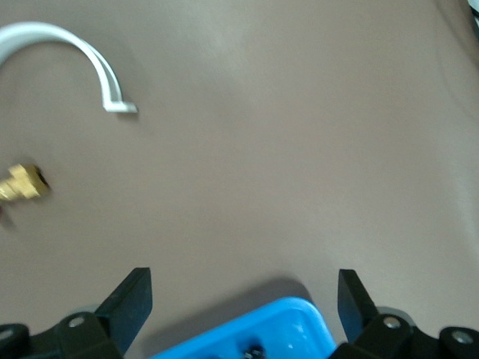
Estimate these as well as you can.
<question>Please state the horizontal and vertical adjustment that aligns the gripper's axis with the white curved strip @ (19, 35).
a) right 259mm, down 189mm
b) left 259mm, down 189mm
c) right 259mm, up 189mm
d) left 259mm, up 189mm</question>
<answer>d</answer>
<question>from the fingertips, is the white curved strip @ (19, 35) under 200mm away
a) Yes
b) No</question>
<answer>b</answer>
